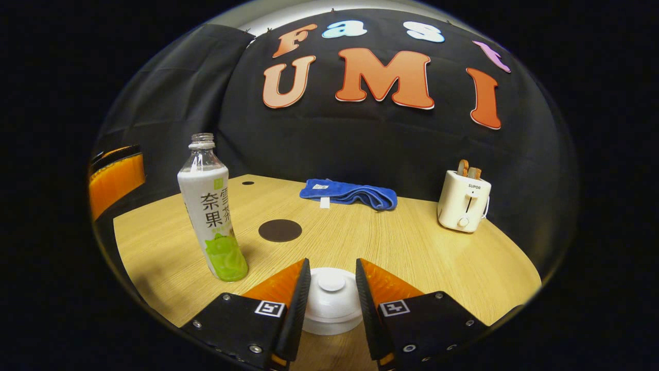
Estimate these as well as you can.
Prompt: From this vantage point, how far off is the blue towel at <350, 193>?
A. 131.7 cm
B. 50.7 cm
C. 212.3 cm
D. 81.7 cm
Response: B. 50.7 cm

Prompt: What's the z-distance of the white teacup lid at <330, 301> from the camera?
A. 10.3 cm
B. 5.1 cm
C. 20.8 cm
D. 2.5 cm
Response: A. 10.3 cm

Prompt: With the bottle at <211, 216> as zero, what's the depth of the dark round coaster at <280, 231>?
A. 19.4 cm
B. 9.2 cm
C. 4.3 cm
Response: A. 19.4 cm

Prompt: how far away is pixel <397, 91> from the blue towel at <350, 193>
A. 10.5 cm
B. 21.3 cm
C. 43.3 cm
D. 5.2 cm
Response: C. 43.3 cm

